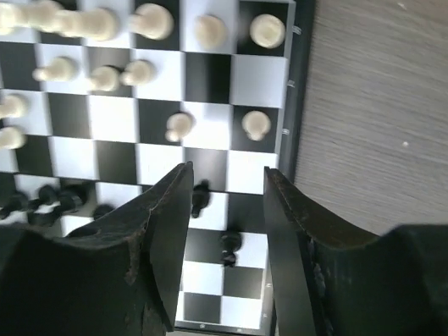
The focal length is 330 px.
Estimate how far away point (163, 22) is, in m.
0.189
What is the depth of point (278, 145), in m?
0.218
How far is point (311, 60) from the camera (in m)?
0.214
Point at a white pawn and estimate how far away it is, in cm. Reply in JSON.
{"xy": [12, 139], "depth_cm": 22.5}
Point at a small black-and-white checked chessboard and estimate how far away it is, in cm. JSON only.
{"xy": [100, 139], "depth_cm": 22.7}
